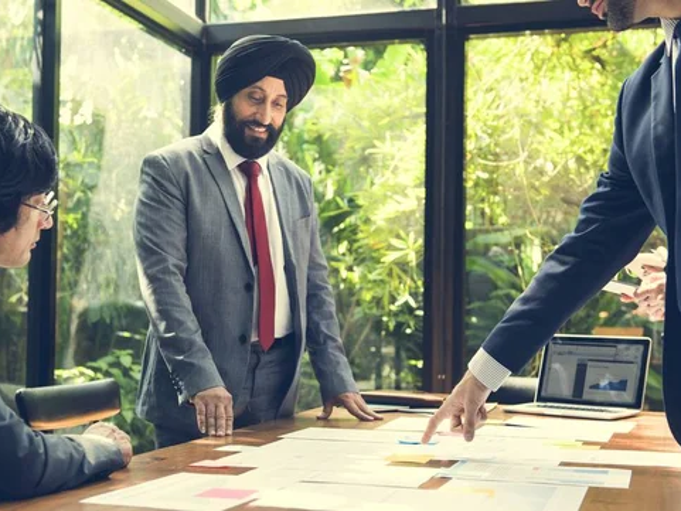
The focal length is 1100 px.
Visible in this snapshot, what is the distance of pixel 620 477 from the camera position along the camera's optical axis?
1.95 m

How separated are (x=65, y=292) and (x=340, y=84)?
1842 millimetres

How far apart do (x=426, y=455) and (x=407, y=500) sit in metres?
0.54

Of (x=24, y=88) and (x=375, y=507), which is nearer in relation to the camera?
(x=375, y=507)

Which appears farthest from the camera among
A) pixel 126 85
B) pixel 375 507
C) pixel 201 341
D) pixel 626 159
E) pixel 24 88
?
pixel 126 85

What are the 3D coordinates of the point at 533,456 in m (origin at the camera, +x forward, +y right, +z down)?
(2.22, 0.39, 0.40)

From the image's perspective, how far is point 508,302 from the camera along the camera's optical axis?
5247 mm

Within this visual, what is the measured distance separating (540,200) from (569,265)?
10.1ft

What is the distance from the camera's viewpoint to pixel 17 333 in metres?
4.18

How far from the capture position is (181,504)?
1578 mm

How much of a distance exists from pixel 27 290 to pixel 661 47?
282 centimetres

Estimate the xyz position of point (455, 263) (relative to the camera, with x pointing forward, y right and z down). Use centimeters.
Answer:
(529, 55, 4)

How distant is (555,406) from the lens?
340 centimetres

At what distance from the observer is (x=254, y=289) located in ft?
10.6

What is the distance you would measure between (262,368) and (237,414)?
0.49 ft

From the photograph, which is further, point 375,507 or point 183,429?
point 183,429

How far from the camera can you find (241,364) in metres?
3.14

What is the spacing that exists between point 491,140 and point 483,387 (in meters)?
3.24

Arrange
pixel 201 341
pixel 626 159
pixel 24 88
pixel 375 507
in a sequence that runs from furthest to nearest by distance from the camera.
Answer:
1. pixel 24 88
2. pixel 201 341
3. pixel 626 159
4. pixel 375 507

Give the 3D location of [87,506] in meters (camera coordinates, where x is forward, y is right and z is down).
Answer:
(1.60, -0.37, 0.37)

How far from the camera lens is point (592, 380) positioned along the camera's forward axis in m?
3.49

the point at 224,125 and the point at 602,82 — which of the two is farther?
the point at 602,82

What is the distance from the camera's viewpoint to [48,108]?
13.8 ft
